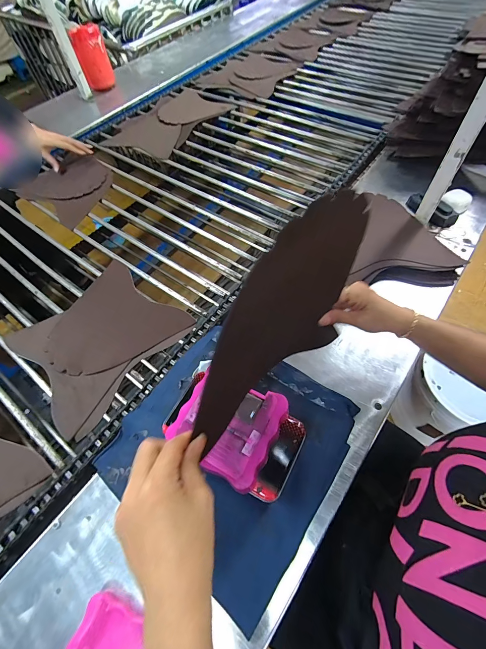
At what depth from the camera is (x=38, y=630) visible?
347 millimetres

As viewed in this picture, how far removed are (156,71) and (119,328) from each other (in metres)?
1.332

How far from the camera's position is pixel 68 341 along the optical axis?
0.574 m

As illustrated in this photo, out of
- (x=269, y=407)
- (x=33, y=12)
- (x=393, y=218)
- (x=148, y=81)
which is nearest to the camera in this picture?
(x=269, y=407)

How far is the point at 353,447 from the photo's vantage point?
42.6 centimetres

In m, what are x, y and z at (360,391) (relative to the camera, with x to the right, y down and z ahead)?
(0.188, 0.108, 0.471)

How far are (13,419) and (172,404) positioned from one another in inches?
10.94

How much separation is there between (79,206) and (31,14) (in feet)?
5.407

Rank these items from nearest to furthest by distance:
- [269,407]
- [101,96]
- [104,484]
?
[269,407], [104,484], [101,96]

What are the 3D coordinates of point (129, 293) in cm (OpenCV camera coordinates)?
(-26.0, -7.1, 67.3)

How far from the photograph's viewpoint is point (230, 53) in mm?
1281

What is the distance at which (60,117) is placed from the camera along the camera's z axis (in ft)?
3.640

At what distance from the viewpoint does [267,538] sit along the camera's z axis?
36.5cm

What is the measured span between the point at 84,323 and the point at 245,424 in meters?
0.445

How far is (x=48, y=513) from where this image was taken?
42.9 cm

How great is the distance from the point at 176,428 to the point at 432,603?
25.0 cm

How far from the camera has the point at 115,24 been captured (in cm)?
135.0

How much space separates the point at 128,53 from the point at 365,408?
169.2cm

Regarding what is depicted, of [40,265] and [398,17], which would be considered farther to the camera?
[398,17]

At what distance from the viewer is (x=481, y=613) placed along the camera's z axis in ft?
0.564

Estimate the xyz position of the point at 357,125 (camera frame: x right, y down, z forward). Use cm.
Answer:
(35.0, -60.8, 90.1)

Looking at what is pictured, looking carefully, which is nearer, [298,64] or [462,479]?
[462,479]
